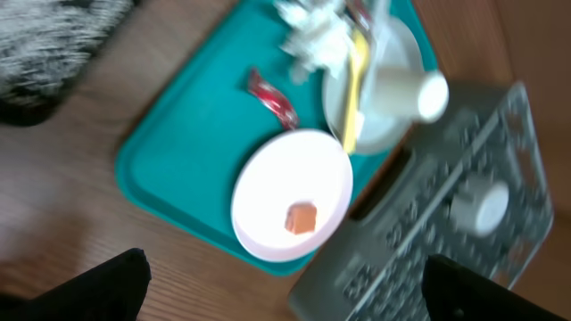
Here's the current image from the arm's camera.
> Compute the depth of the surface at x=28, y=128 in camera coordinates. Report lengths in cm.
24.7 centimeters
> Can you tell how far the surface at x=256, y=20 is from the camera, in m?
0.313 meters
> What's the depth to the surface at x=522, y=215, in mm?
733 millimeters
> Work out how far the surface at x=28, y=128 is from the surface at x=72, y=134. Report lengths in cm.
3.1 centimeters
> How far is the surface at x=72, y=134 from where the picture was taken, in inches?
10.4 inches
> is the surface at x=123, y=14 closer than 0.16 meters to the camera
No
